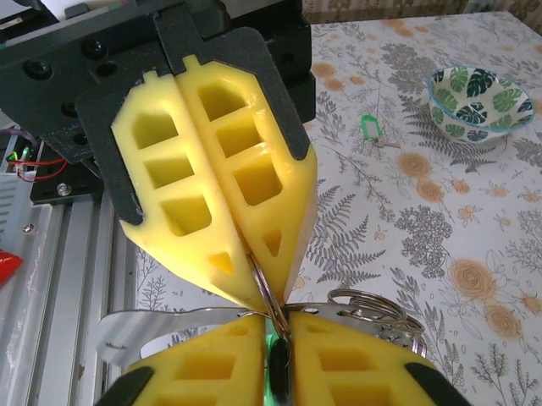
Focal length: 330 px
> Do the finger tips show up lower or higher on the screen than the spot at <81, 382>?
Higher.
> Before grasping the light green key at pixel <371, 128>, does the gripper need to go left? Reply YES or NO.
NO.
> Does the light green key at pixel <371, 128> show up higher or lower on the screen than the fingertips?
Higher.
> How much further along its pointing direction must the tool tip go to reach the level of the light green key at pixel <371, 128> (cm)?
36.3
